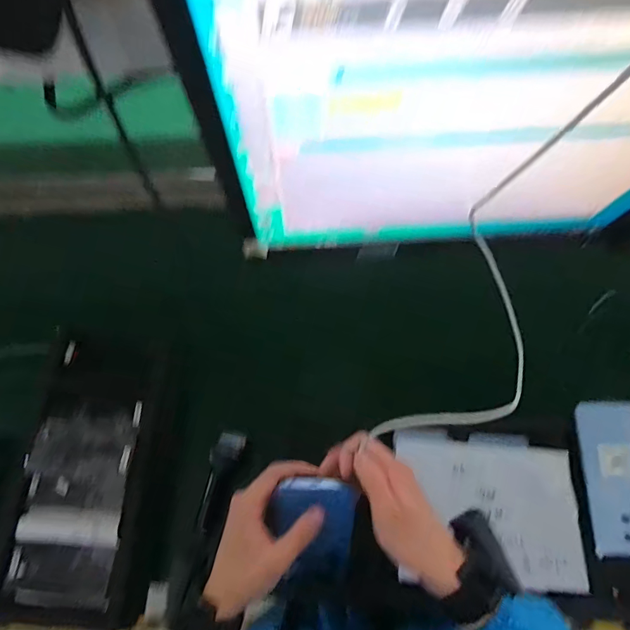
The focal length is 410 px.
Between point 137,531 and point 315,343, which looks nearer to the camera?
point 137,531

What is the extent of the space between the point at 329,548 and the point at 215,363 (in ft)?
1.407

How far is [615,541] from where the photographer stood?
1.631 ft

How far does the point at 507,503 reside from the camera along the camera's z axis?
50.0 cm

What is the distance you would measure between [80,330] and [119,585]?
1.424 ft

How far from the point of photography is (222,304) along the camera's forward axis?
79.3cm

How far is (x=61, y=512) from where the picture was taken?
0.638 m

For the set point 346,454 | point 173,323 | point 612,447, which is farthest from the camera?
point 173,323

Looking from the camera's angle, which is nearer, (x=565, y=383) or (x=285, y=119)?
(x=285, y=119)

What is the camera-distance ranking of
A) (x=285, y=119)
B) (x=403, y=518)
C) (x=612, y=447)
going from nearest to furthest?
(x=285, y=119)
(x=403, y=518)
(x=612, y=447)

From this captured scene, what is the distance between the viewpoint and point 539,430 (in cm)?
53.6

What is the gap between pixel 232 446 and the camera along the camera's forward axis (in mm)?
712

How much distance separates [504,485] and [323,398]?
0.363 m

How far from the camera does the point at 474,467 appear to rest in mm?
520

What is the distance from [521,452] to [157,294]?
2.224 feet

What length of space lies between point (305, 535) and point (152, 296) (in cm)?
58.2

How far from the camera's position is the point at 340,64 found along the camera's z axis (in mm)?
207

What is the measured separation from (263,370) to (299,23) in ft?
2.224

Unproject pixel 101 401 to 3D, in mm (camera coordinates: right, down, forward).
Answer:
(-384, 154, 717)

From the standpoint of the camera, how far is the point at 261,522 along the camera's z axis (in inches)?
14.88

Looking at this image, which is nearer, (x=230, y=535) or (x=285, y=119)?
(x=285, y=119)

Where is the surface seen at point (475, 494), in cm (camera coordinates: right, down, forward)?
(19.4, 21.8, 50.5)

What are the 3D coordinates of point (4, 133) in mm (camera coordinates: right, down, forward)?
(-840, -490, 1063)
